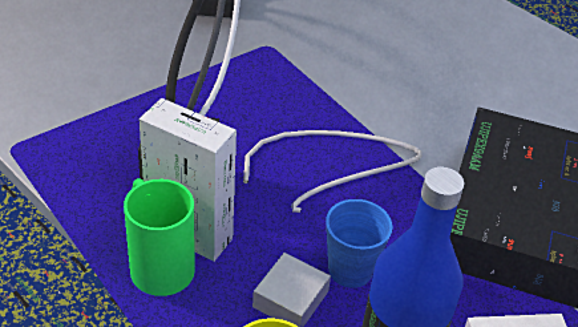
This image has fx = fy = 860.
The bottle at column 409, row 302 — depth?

~71.9 cm.

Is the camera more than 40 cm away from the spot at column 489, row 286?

Yes.

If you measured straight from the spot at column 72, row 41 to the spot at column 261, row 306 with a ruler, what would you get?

~54.7 cm.

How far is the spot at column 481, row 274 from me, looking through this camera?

~98.1 cm.

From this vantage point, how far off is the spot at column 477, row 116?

~109.6 cm.

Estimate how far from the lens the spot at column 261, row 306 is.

~92.7 cm.

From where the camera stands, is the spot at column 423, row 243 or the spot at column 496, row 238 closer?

The spot at column 423, row 243.

